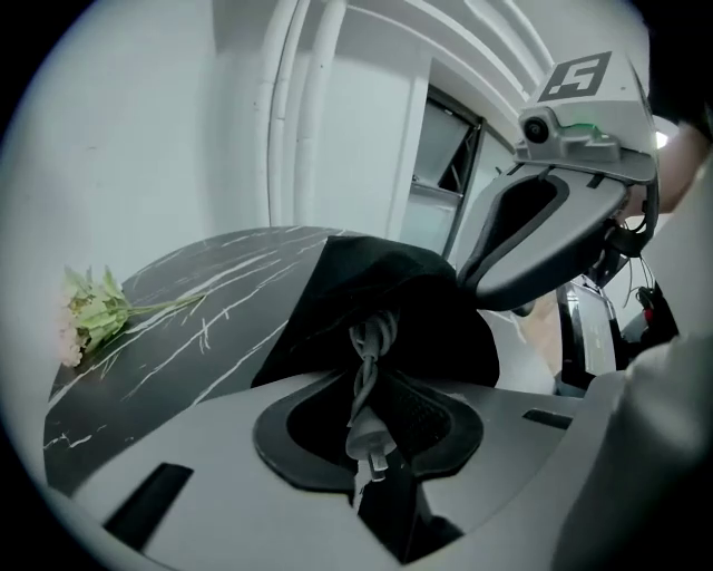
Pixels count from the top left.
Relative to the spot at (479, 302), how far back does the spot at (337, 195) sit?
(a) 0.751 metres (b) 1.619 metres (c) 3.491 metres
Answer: a
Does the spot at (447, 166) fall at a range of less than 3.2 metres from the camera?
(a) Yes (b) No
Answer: a
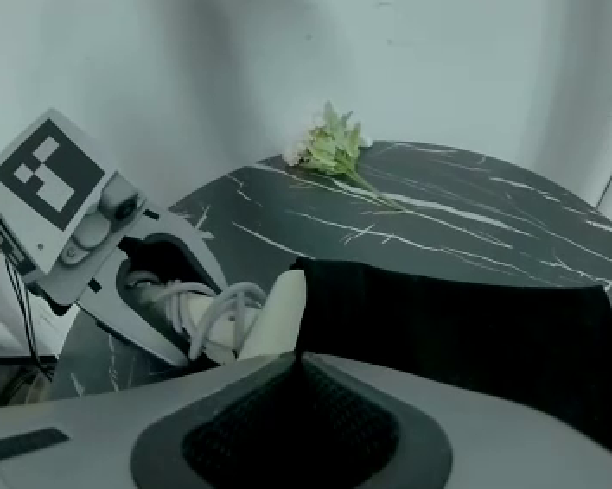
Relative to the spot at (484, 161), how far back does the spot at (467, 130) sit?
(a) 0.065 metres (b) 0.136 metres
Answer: b
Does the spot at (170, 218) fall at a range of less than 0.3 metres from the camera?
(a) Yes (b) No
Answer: a
